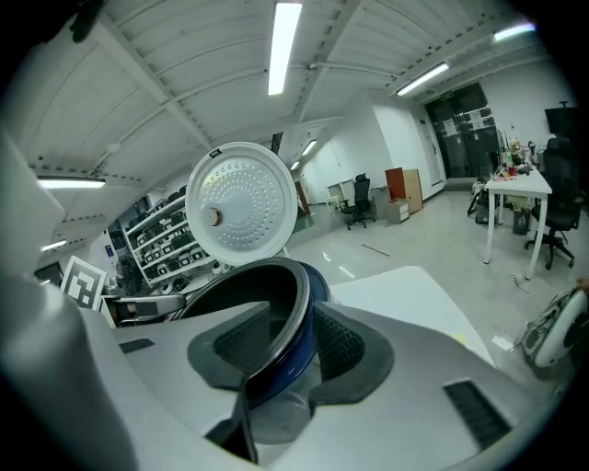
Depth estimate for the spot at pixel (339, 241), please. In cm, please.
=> about 254.4 centimeters
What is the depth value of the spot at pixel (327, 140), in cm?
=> about 375.9 centimeters
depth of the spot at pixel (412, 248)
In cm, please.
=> about 146.6 centimeters
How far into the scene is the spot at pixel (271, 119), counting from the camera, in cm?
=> about 251.6 centimeters
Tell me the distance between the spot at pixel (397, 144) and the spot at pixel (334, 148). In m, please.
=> about 1.864 meters
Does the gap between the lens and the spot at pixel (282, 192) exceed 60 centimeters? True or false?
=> false
